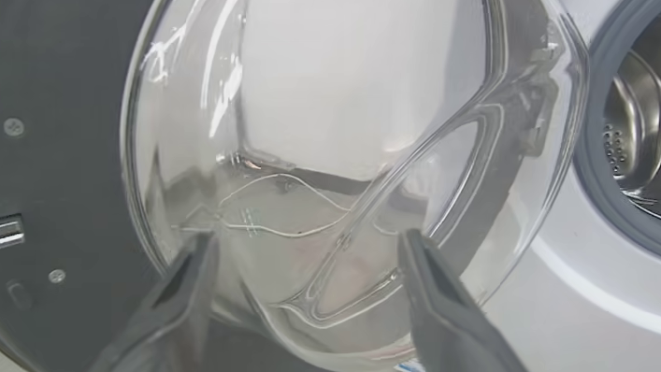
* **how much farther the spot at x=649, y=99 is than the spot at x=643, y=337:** 251mm.
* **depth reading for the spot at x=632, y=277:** 523mm.
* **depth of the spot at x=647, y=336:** 521mm.
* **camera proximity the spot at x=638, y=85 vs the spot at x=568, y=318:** The spot at x=568, y=318.
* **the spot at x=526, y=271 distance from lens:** 552mm.
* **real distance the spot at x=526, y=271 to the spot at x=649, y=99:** 440mm.
